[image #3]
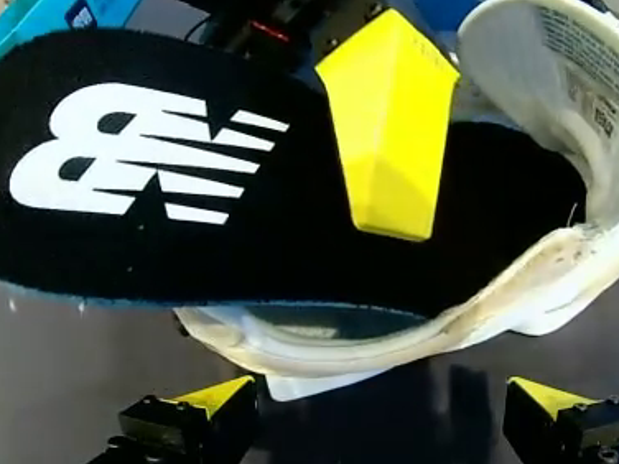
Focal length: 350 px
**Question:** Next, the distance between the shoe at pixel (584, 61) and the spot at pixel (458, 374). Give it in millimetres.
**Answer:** Approx. 163 mm.

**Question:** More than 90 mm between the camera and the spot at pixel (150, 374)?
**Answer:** Yes.

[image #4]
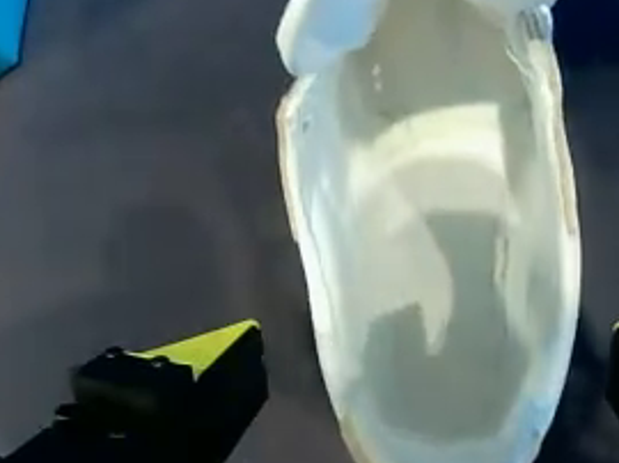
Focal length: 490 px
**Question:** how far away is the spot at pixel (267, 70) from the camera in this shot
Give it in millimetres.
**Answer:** Approx. 262 mm.

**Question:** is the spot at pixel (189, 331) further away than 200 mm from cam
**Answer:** Yes.

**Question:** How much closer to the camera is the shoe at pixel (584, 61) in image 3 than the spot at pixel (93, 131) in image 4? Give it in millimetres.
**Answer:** 231 mm.

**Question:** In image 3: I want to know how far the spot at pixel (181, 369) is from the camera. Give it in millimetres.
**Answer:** Approx. 191 mm.

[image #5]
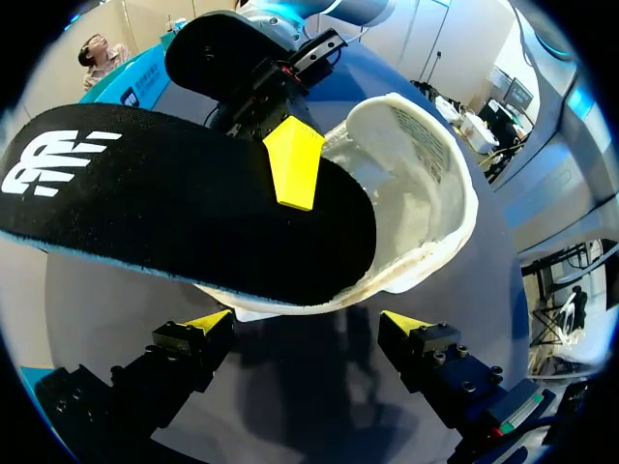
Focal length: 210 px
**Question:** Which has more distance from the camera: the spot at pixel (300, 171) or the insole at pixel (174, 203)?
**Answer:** The spot at pixel (300, 171).

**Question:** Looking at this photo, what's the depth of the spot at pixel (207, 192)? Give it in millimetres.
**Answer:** Approx. 62 mm.

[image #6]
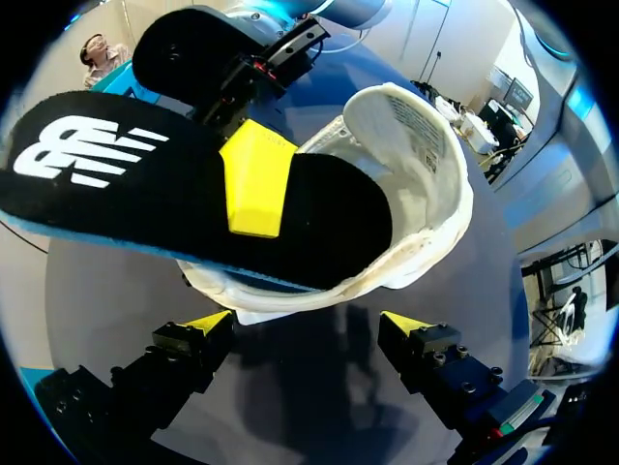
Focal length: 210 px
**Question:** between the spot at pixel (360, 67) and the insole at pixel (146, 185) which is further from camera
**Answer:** The spot at pixel (360, 67).

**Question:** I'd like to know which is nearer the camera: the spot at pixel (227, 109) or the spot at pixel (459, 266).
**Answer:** The spot at pixel (227, 109).

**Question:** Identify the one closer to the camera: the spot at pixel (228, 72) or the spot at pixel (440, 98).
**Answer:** The spot at pixel (228, 72).

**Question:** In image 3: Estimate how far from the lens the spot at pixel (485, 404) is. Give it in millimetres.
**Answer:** Approx. 156 mm.

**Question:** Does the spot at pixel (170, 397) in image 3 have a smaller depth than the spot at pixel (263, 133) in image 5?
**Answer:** No.

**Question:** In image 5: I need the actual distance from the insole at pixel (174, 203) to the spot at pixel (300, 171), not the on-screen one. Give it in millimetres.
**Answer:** Approx. 53 mm.

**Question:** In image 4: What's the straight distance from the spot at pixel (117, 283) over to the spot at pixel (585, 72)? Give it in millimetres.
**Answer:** Approx. 289 mm.

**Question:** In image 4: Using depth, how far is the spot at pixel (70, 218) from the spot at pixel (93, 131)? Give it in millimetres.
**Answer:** Approx. 57 mm.

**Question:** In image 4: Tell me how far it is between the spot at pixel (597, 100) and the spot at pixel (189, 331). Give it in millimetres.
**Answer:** Approx. 250 mm.

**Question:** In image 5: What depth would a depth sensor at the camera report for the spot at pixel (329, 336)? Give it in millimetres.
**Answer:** Approx. 172 mm.

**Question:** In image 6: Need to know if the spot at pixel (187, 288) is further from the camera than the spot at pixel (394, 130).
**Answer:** Yes.

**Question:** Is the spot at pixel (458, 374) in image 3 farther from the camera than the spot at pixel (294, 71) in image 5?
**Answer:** Yes.

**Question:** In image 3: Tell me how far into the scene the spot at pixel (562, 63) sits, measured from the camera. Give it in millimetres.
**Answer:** Approx. 71 mm.

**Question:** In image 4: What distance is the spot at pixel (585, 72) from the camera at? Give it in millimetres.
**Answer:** Approx. 212 mm.

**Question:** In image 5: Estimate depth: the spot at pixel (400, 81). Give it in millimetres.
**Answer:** Approx. 363 mm.

